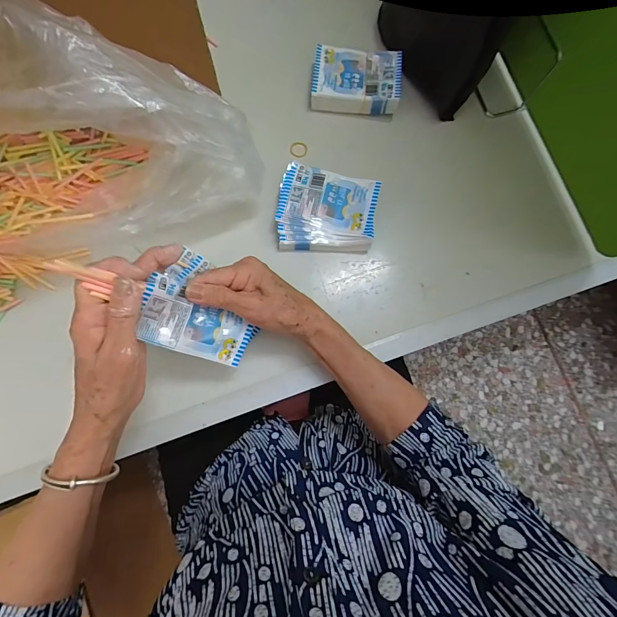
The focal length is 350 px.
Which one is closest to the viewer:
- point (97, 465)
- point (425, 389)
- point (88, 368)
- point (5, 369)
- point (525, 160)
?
point (88, 368)

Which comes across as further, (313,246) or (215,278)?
(313,246)

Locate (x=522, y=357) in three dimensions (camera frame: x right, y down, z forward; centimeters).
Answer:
(66.0, 15.0, 108.6)

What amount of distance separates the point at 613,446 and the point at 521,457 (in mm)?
312

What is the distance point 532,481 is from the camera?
1.021m

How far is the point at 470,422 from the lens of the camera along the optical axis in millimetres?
1028

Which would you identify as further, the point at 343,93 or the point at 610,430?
the point at 610,430

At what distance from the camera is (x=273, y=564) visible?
0.264 metres

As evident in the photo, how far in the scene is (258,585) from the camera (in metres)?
0.248

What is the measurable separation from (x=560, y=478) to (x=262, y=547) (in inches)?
44.31

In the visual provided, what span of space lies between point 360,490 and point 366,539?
42mm

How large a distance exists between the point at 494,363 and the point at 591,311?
0.361 metres

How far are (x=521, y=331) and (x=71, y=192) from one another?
118.6 centimetres

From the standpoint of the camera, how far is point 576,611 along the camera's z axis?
7.71 inches

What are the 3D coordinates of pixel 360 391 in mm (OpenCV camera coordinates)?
(51, 83, 349)

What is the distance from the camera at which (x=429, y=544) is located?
0.267 m

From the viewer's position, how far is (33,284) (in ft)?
1.262

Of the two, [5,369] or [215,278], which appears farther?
[5,369]

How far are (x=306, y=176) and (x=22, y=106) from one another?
256 millimetres

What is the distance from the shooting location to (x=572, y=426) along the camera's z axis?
1064mm

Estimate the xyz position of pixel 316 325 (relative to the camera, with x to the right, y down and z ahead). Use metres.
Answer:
(0.007, 0.016, 0.334)

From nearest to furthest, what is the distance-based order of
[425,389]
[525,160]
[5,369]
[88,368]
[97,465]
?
[88,368], [97,465], [5,369], [525,160], [425,389]

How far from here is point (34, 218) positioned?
37.1 cm
